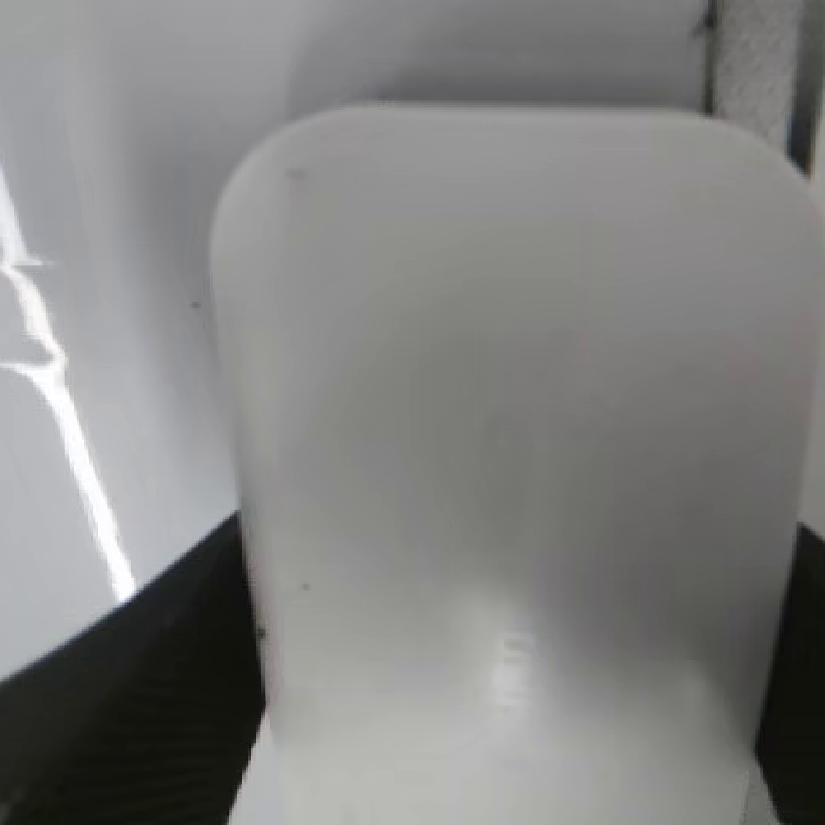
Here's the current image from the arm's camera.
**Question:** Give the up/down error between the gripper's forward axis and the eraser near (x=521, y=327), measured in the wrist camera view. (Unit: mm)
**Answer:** Up by 42 millimetres.

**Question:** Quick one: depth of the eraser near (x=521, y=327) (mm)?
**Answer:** 88 millimetres.

